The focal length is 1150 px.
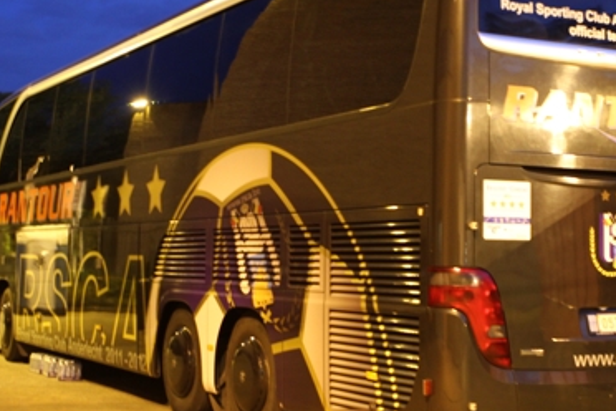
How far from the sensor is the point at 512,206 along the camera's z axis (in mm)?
7418

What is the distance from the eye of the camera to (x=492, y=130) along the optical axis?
734 centimetres

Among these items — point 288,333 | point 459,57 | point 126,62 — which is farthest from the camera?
point 126,62

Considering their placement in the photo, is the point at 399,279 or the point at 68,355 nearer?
the point at 399,279

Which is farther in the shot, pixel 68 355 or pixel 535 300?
pixel 68 355

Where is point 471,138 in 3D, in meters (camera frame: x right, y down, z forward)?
(1.03, -0.42, 7.24)

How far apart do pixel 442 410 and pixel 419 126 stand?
1.81 metres

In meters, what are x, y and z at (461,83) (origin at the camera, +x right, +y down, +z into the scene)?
(0.97, -0.77, 7.26)

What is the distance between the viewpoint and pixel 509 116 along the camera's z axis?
292 inches

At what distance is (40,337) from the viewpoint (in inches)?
595

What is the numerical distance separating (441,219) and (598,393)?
1609mm

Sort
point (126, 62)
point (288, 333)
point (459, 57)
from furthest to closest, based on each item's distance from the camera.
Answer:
point (126, 62)
point (288, 333)
point (459, 57)

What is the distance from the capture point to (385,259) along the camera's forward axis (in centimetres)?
779

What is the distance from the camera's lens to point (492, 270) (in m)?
7.31

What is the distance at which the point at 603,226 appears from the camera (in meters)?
7.75

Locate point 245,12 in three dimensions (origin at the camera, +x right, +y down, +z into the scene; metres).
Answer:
(-0.54, -1.69, 10.02)

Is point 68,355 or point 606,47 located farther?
point 68,355

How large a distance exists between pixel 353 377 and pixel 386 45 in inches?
90.7

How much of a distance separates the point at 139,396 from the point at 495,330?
21.6ft

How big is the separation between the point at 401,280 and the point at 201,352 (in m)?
3.37

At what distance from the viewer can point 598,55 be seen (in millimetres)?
7811

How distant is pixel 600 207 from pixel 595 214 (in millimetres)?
61

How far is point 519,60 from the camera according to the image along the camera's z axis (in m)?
7.49
